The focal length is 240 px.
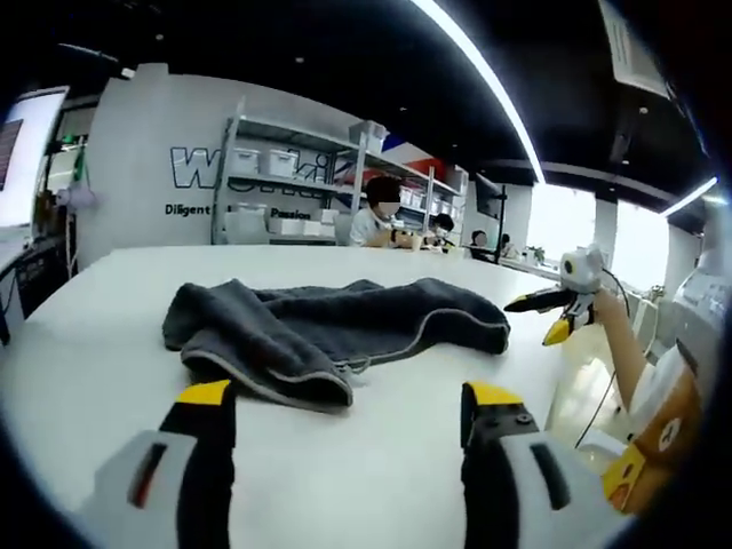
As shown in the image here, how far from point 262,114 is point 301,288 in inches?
110.02

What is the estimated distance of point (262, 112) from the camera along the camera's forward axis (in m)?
2.199

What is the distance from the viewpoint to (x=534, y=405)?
0.193 m

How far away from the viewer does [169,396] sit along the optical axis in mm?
150

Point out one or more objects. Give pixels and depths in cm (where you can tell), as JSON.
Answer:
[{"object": "grey towel", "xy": [331, 325], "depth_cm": 33.3}, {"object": "long white desk", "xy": [103, 343]}]

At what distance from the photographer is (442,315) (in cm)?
34.9

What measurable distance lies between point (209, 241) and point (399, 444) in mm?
2670

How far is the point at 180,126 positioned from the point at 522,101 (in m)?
4.410

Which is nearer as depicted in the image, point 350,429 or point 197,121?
point 350,429

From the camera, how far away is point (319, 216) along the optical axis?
8.731 feet

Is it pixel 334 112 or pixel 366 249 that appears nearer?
pixel 366 249

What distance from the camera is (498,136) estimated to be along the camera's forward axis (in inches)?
139.49

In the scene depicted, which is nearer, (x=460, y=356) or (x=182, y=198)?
(x=460, y=356)

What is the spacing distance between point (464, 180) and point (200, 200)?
513.5 cm

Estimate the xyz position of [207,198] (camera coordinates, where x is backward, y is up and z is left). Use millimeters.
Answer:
(-2075, 815, 1592)

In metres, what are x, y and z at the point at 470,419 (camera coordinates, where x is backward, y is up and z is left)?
(-0.086, -0.064, -0.050)

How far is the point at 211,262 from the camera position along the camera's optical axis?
659 mm

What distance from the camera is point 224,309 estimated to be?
0.227m
